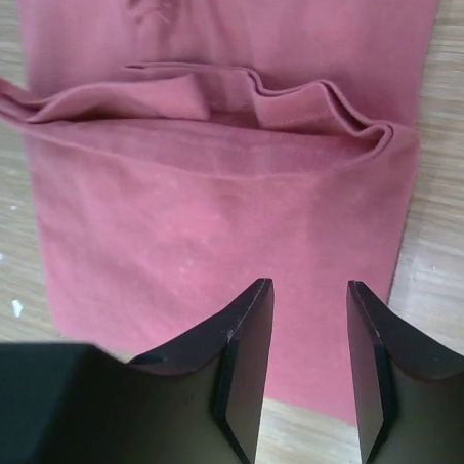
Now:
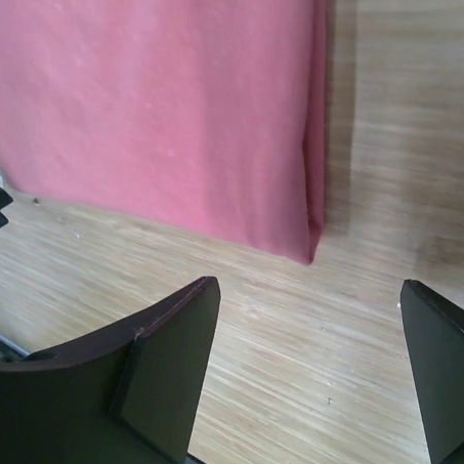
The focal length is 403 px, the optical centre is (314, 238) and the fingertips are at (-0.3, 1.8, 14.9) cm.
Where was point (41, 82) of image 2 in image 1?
[131, 268]
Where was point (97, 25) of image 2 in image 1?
[209, 252]
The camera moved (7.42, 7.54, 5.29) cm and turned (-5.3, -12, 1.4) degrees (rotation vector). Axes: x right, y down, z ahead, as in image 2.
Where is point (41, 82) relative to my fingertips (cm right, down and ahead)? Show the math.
Match in image 1: (131, 268)
Lens distortion: small
Without the rotation = (131, 268) rotated by (5.3, 12, -1.4) degrees = (226, 233)
Parallax in x = 226 - 41 = 185 px
Pixels from centre = 226 - 314 = -88 px
Depth = (focal length · move right - pixels from centre · move ahead) / parallax = (403 · 7.42 - (-88) · 5.29) / 185 = (2990.26 - (-465.52)) / 185 = 3455.78 / 185 = 18.7 cm
Right of the camera ≈ -12.9 cm
Down from the camera ≈ -7.4 cm
Offset = (right, down, depth) - fingertips = (-12.9, -7.4, 18.7) - (-0.3, 1.8, 14.9) = (-12.6, -9.2, 3.8) cm
Between the fingers? no
